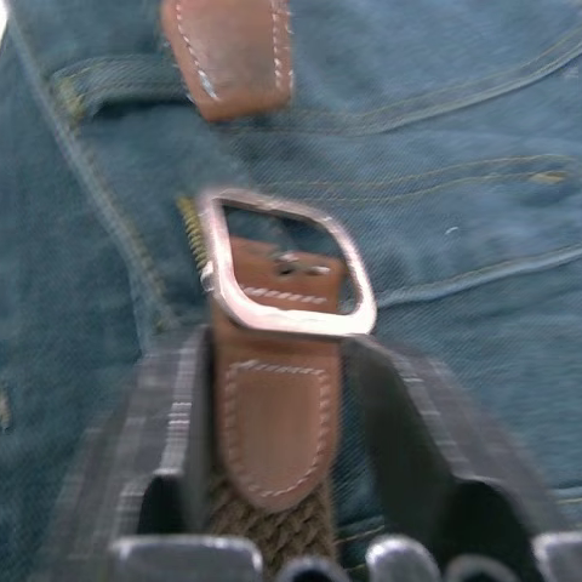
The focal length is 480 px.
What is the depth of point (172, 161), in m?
0.125
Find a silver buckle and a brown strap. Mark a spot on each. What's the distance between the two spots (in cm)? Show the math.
Silver buckle: pixel (263, 318), depth ~ 9.3 cm
Brown strap: pixel (228, 43), depth ~ 13.1 cm
Gap in the image plane ~ 7.4 cm
Depth gap = 13.1 - 9.3 = 3.8 cm
Total distance = sqrt(gap in the image plane**2 + depth gap**2) = sqrt(7.4**2 + 3.8**2) = 8.3 cm
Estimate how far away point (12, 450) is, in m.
0.099
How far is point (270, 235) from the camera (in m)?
0.122
